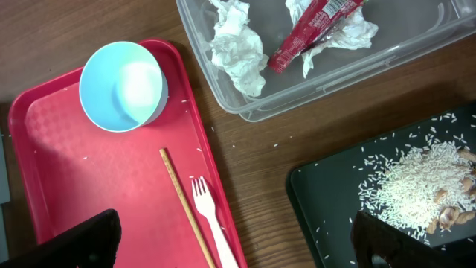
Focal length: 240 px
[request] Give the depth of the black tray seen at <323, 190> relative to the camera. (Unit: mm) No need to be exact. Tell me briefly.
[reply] Roughly 314 millimetres from the viewpoint.
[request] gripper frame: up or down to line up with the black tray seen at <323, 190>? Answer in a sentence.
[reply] It's down in the gripper's frame.
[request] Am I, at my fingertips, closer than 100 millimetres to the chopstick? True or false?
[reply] false
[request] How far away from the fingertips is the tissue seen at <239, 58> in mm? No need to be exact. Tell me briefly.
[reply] About 236 millimetres straight-line.
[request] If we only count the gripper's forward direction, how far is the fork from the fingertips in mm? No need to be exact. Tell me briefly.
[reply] Approx. 193 millimetres.
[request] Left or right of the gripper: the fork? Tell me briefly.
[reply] Confirmed: left.
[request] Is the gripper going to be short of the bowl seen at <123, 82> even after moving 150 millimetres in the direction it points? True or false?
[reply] true
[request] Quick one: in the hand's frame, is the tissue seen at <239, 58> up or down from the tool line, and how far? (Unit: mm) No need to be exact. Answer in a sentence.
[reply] Go 32 millimetres up.
